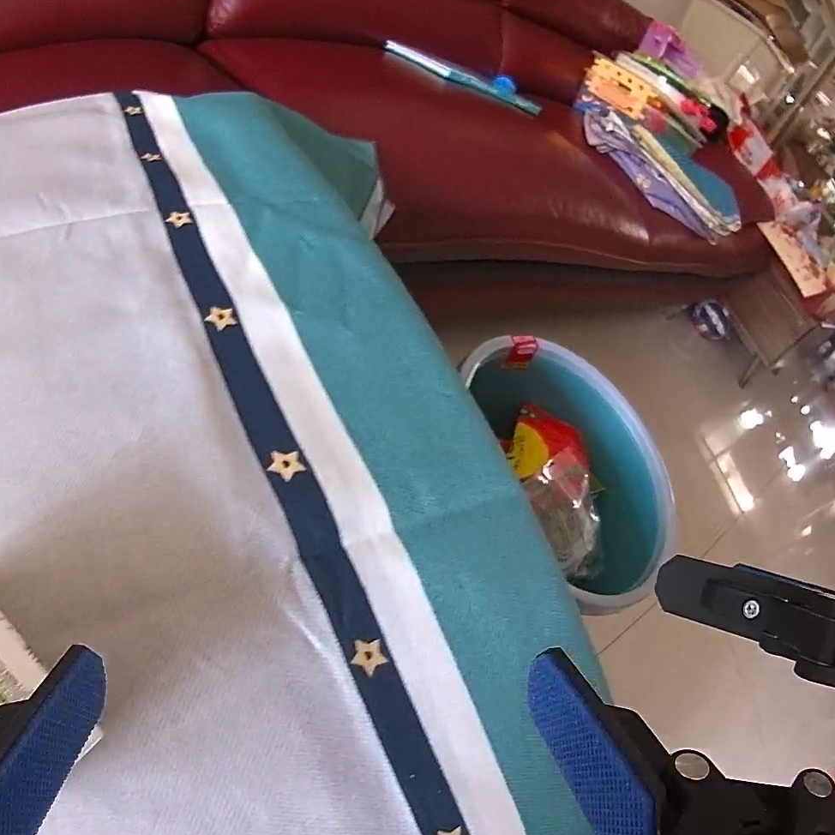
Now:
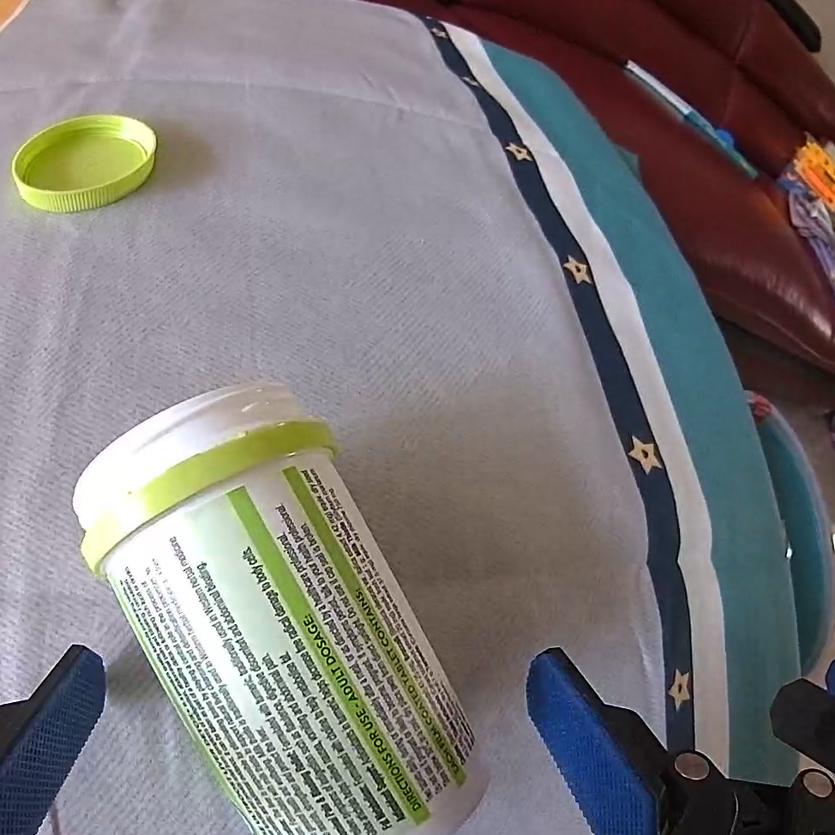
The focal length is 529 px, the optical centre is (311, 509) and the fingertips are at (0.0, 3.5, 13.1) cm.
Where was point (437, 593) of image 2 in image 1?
[98, 631]
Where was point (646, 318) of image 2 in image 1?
[305, 332]
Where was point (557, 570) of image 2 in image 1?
[198, 588]
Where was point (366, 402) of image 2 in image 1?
[26, 509]
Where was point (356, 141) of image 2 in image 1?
[27, 276]
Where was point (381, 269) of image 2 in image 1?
[37, 395]
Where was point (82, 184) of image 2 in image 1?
out of view
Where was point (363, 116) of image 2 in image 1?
[36, 246]
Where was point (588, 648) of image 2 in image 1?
[240, 643]
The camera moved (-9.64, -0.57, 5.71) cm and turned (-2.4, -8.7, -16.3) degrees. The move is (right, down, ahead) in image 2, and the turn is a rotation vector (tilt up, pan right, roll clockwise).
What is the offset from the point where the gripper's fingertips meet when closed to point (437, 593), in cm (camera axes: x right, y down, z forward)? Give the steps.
Same point in image 1: (98, 631)
Lens distortion: too large to triangulate
Depth ~ 14.0 cm
Right of the camera = (x - centre x) * depth / focal length = (437 - 311) * 14.0 / 529 = 3.3 cm
Down from the camera = (y - centre y) * depth / focal length = (593 - 509) * 14.0 / 529 = 2.2 cm
Offset = (right, down, depth) - fingertips = (3.3, 2.2, 14.0) - (0.0, 3.5, 13.1) = (3.3, -1.3, 0.9) cm
Would closing now pinch that exact spot? maybe
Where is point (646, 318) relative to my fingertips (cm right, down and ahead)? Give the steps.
Same point in image 1: (305, 332)
Lens distortion: too large to triangulate
Depth ~ 20.3 cm
Right of the camera ~ 16.0 cm
Down from the camera ~ -9.1 cm
Offset = (right, down, depth) - fingertips = (16.0, -9.1, 20.3) - (0.0, 3.5, 13.1) = (16.0, -12.6, 7.2) cm
Would closing now pinch that exact spot? no
